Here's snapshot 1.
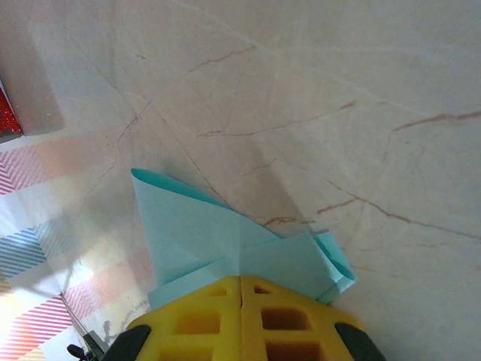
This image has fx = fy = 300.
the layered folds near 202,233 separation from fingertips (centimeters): 2.3
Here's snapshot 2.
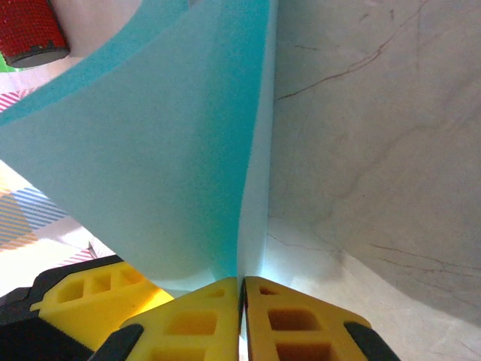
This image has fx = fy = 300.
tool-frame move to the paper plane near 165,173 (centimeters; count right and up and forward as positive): -2.5, +3.1, +2.2
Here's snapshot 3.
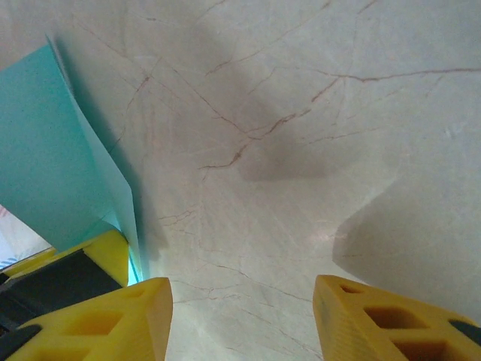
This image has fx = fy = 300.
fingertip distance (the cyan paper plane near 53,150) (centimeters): 15.3
